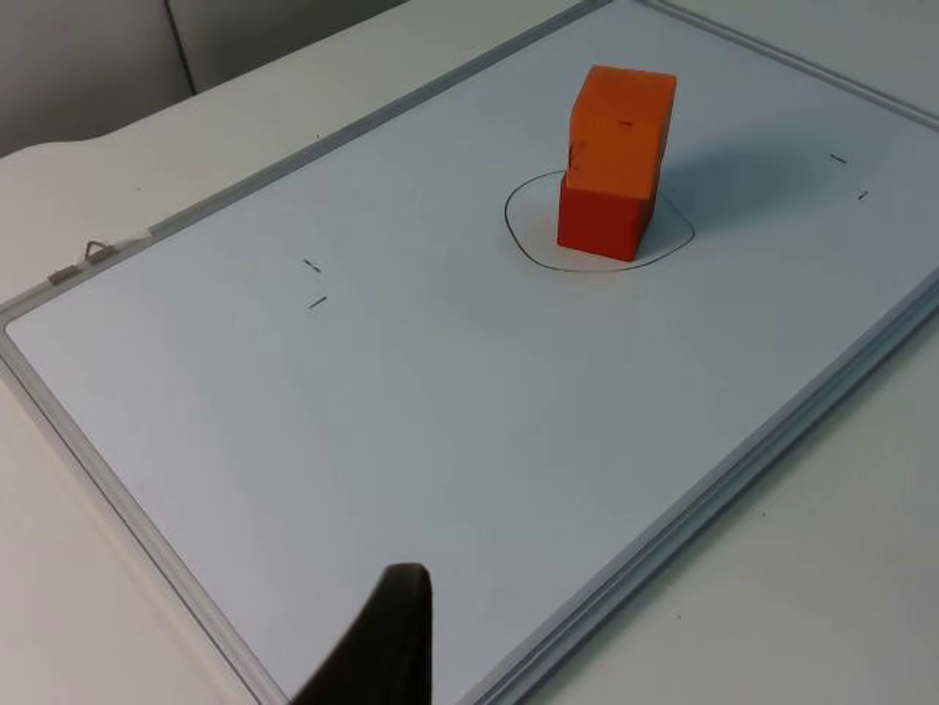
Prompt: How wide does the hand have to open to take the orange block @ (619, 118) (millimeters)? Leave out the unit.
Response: 50

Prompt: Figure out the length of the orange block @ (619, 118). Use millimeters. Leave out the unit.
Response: 108

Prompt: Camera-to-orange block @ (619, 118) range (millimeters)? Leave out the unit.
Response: 490

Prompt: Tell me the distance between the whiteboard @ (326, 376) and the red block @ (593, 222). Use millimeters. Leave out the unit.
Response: 185

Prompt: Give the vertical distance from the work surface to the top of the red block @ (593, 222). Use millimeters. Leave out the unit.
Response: 55

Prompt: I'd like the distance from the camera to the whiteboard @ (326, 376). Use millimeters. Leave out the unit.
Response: 518

